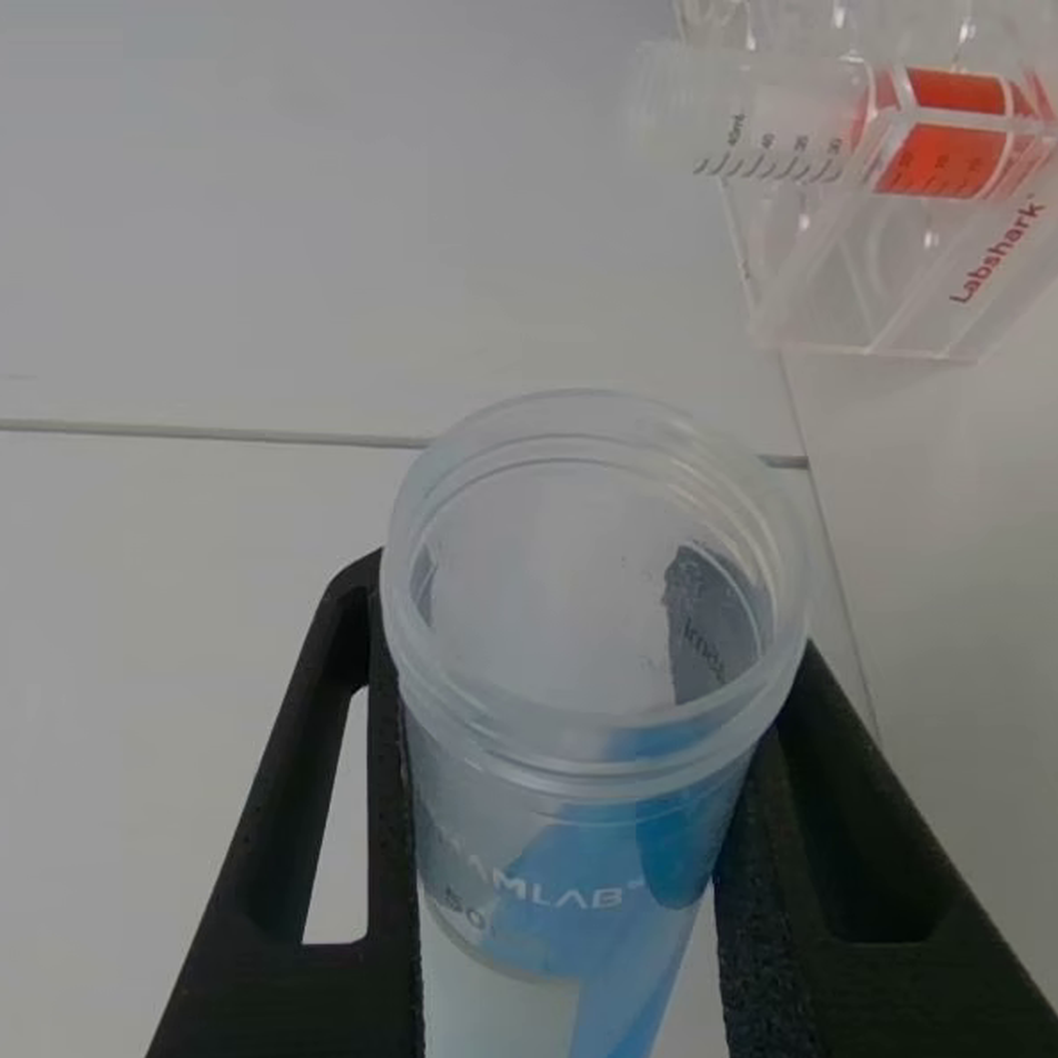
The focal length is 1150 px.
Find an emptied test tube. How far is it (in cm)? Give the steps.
Location: (786, 118)
Opposite edges: (627, 102), (1054, 146)
Size in the image = √((1054 − 627)² + (146 − 102)²) = 429 px
Real size ≈ 10.8 cm
Depth = focal length × real size ÷ size in the image = 1150 × 10.8 ÷ 429 = 29.0 cm
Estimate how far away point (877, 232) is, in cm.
30.9
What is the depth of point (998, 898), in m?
0.37
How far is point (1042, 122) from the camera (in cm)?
28.6
